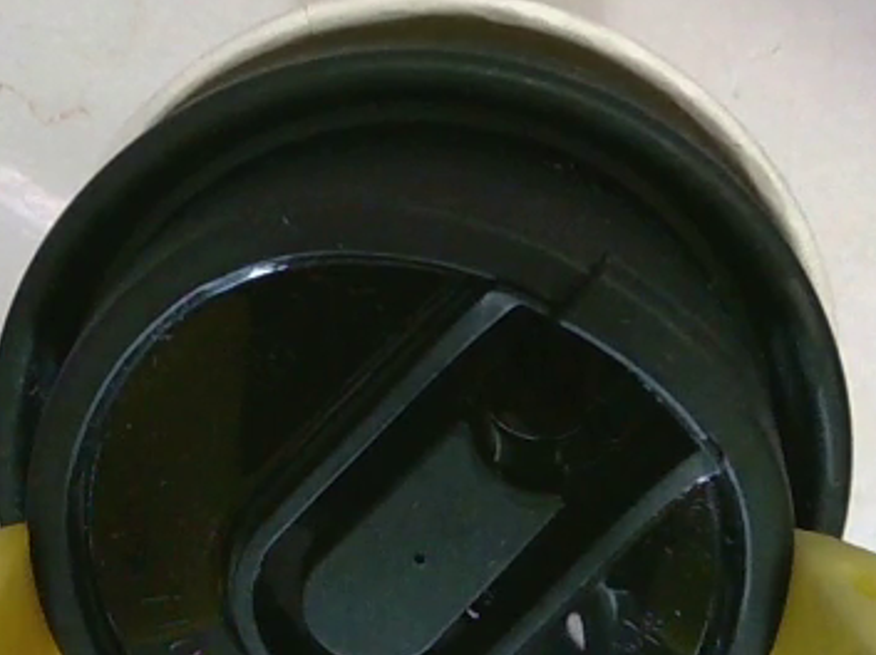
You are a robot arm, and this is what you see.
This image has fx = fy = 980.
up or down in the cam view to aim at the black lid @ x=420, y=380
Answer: up
